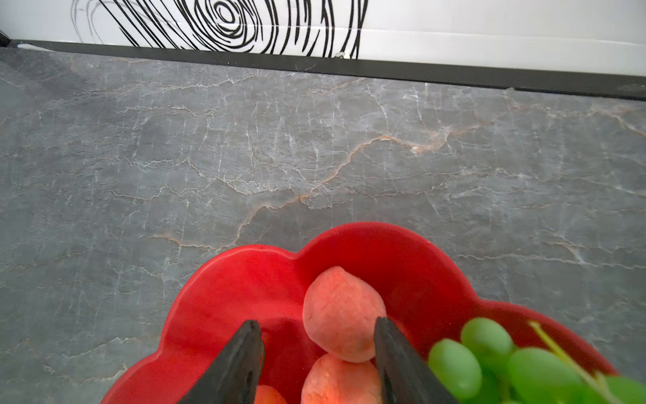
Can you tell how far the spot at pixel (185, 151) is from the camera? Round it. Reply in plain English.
The z-distance from the camera to the spot at pixel (185, 151) is 0.22 m.

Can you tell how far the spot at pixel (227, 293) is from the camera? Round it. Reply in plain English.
The z-distance from the camera to the spot at pixel (227, 293) is 0.13 m.

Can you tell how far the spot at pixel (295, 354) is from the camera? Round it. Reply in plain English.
The z-distance from the camera to the spot at pixel (295, 354) is 0.15 m.

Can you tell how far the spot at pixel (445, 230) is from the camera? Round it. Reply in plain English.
The z-distance from the camera to the spot at pixel (445, 230) is 0.16 m.

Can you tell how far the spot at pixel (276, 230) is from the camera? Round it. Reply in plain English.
The z-distance from the camera to the spot at pixel (276, 230) is 0.18 m.

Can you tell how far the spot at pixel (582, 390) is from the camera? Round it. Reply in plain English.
The z-distance from the camera to the spot at pixel (582, 390) is 0.07 m.

